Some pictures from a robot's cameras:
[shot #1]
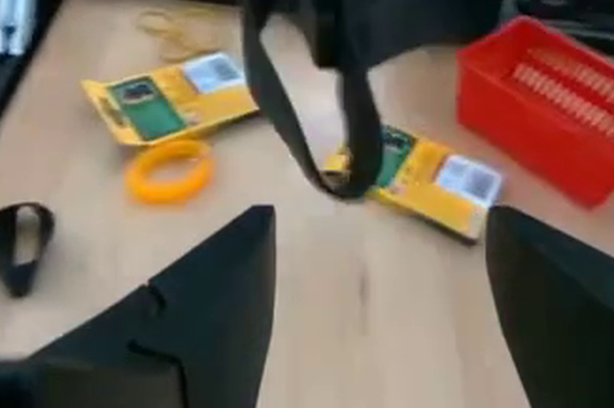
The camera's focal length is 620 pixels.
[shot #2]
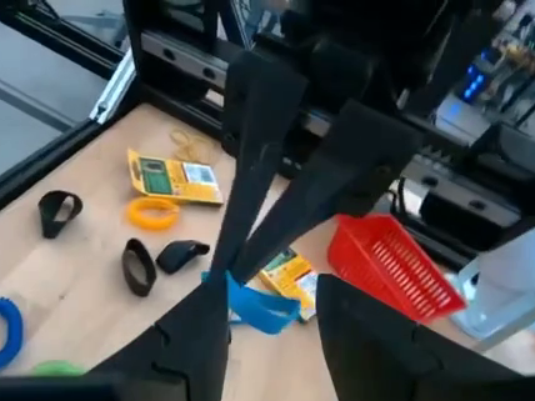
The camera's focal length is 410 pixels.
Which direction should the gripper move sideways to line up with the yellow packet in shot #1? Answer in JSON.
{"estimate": "right"}
